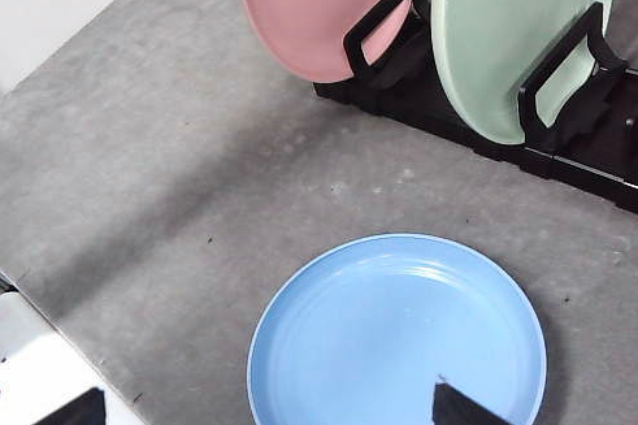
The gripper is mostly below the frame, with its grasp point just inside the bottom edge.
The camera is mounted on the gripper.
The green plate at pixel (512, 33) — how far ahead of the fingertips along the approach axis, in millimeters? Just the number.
369
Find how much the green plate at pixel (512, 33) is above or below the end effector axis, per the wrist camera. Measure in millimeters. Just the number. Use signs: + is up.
74
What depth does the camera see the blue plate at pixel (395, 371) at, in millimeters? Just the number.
410
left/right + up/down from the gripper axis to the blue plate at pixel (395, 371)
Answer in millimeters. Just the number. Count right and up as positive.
[88, -146]
